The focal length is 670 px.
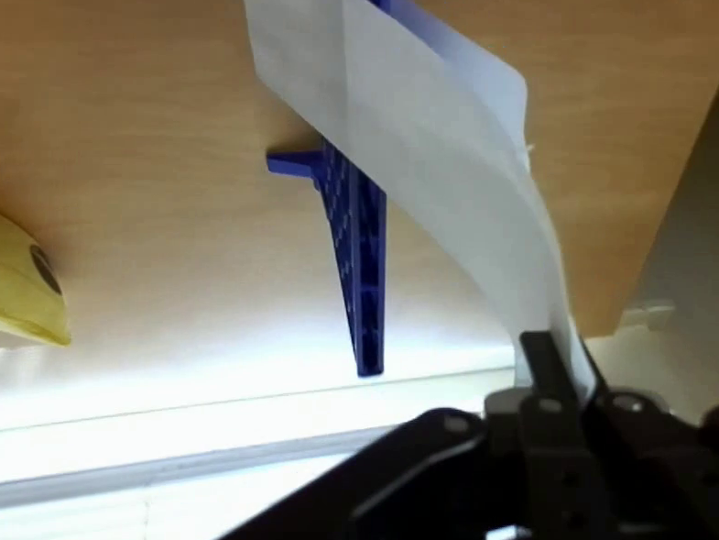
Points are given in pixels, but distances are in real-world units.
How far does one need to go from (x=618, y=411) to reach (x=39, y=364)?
0.717m

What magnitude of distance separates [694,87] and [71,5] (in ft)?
1.642

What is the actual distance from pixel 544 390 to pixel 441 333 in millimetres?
666

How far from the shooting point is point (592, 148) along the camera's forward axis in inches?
24.25

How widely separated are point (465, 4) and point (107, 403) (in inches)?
22.83

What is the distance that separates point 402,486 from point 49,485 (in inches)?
29.80

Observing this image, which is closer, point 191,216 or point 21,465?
point 191,216

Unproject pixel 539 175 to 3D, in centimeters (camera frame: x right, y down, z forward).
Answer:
(17.2, -9.1, 63.2)

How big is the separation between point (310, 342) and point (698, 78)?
47.8cm

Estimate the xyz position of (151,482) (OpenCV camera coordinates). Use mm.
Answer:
(-224, 232, 753)

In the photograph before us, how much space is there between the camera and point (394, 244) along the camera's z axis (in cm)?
67.9

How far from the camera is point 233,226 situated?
2.080 ft

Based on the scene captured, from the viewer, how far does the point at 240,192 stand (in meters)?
0.608

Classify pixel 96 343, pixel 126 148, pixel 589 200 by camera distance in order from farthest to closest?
pixel 96 343, pixel 589 200, pixel 126 148

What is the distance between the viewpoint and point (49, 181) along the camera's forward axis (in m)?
0.574

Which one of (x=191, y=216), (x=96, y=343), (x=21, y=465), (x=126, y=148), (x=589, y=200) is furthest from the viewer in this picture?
(x=21, y=465)

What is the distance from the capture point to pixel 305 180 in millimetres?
608

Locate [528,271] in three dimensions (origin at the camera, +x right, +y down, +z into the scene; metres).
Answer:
(0.043, 0.000, 0.166)

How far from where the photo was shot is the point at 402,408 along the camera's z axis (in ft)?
2.746

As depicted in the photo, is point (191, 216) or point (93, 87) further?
point (191, 216)

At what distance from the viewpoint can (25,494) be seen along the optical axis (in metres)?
0.743

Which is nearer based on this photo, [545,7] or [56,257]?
[545,7]

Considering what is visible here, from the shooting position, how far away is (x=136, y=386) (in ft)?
2.552
